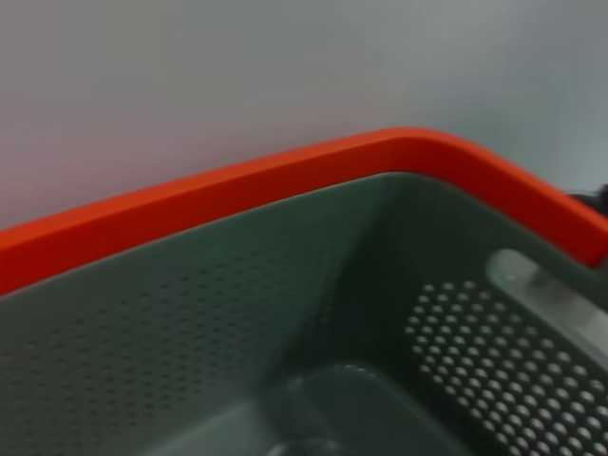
How far away does point (284,124) sit from the point where this was shot?
About 11.1in.

How far away does point (292,102) sit from the point where this was shot?
About 10.9in.

How far away does point (181,390) sit from the point where this was shot?
About 13.2in.

How far away does point (561,327) sit from the point where this was shot?
About 12.1in.

How far away does point (180,411) sit from the point where this was shot?
About 13.7in.

How far away does point (17,401) sit from the point where this was shot?
About 10.3in.

Quick check: how far is point (284,124) from point (181,390)?
About 6.5in.

